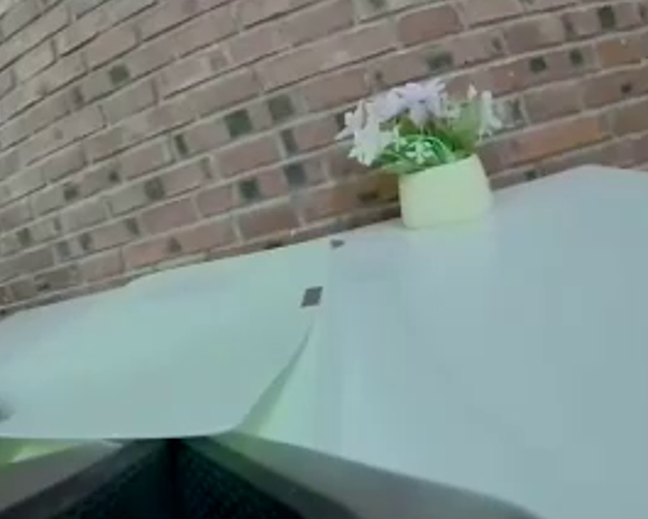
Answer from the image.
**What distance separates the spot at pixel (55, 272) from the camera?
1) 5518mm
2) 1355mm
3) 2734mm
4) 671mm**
4

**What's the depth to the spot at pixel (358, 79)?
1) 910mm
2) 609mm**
2

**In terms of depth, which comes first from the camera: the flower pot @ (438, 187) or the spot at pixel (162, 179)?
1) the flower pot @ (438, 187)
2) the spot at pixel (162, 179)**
1

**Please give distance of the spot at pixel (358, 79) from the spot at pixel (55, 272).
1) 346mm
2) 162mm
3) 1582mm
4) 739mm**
4

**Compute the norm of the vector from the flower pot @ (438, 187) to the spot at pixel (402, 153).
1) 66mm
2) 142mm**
1

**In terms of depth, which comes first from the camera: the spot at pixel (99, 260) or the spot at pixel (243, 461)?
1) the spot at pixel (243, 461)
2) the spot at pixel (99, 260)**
1

